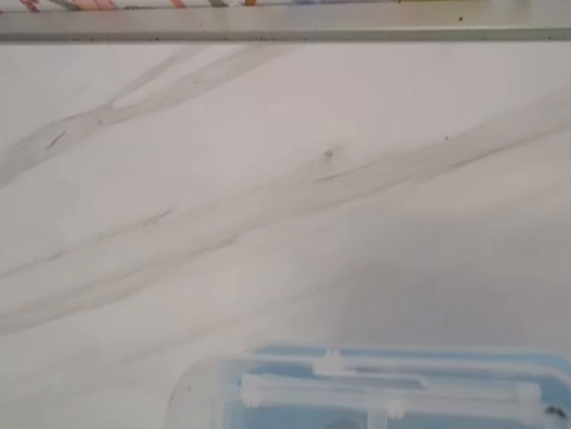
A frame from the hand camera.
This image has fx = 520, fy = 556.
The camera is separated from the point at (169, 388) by 33.4 centimetres.
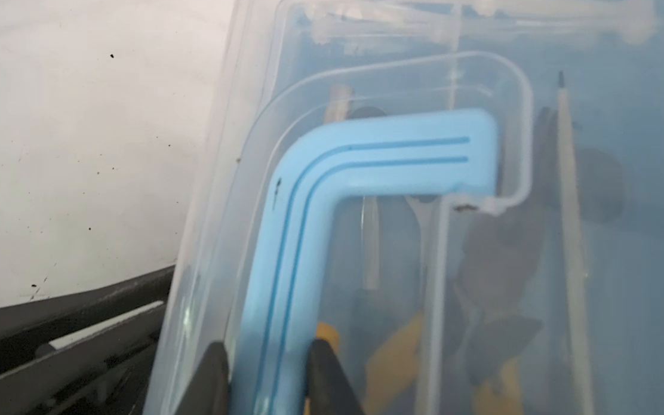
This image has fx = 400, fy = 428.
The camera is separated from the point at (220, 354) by 9.0 centimetres.
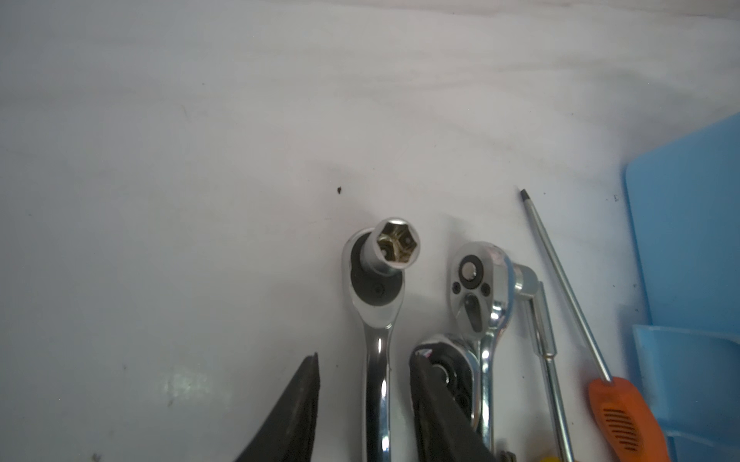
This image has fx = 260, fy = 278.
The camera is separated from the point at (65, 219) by 10.1 centimetres.
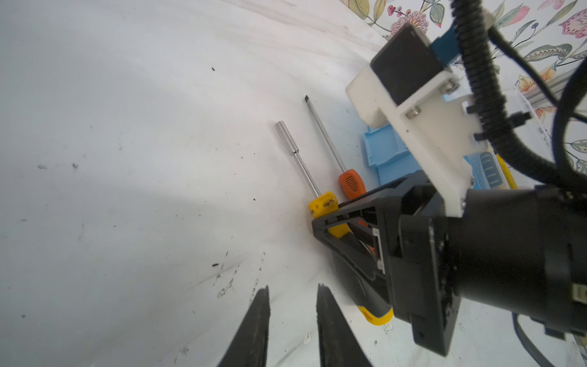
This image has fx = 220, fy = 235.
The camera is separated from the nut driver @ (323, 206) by 19.7 centimetres.
